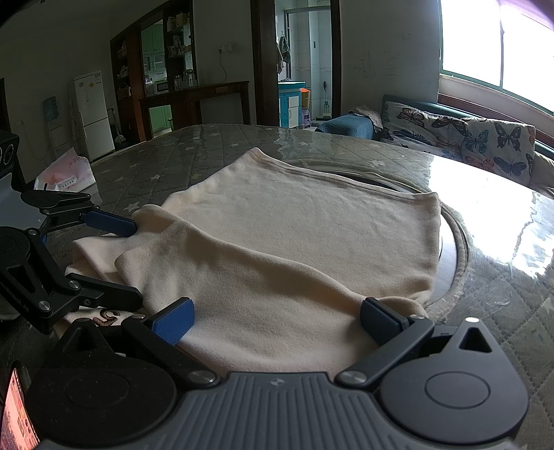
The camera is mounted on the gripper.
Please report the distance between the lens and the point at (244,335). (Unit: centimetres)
Close to 13.2 cm.
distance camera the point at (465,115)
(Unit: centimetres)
Around 130.0 cm.
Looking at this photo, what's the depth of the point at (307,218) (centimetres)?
I'd say 25.7 cm.
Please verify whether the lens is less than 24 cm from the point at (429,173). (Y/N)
N
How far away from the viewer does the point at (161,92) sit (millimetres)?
3791 mm or so.
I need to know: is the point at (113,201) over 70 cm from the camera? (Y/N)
N
